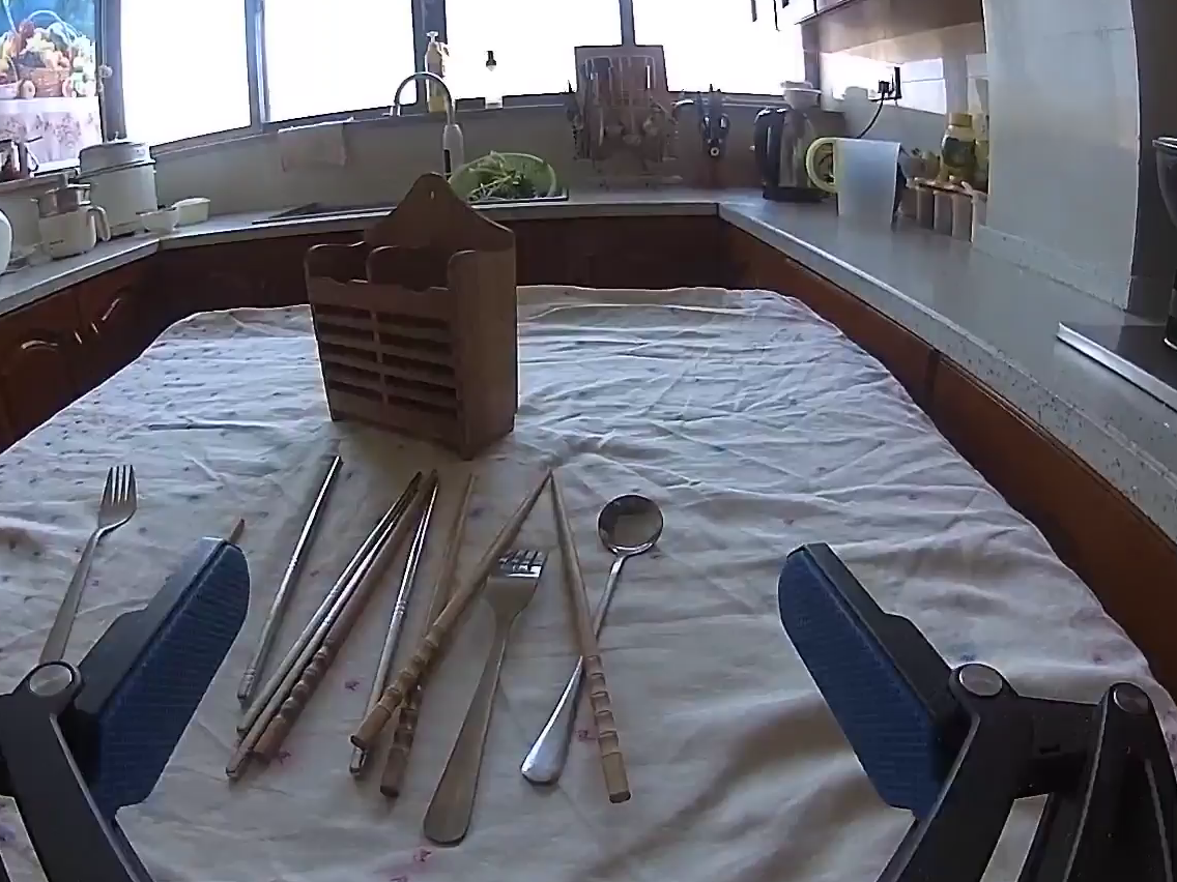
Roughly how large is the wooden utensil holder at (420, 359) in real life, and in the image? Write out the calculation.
True span ≈ 18.9 cm
Edges: (411, 186), (411, 437)
Span in pixels = 437 - 186 = 251 px
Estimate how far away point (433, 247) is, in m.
0.46
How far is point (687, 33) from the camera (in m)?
1.89
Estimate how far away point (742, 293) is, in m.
0.72
